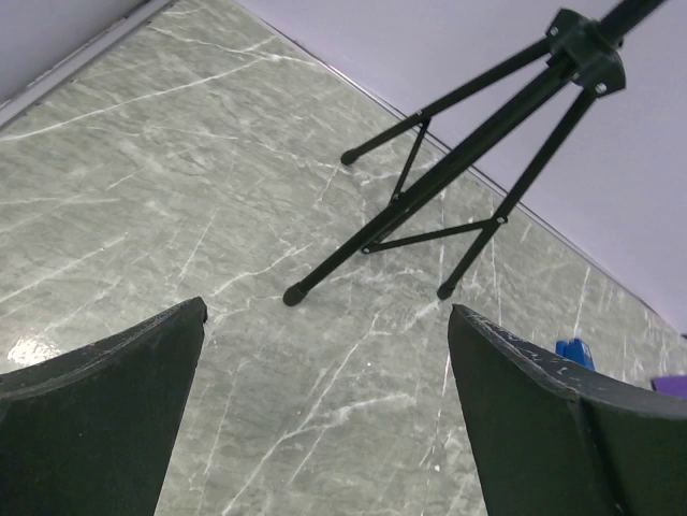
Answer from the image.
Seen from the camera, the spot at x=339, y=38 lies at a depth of 61cm.
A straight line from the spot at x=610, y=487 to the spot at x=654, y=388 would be 81cm long.
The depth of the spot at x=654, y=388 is 69cm.
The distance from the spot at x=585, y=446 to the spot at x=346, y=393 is 37cm.
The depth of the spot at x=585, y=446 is 7cm.
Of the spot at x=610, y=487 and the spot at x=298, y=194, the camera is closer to the spot at x=610, y=487.
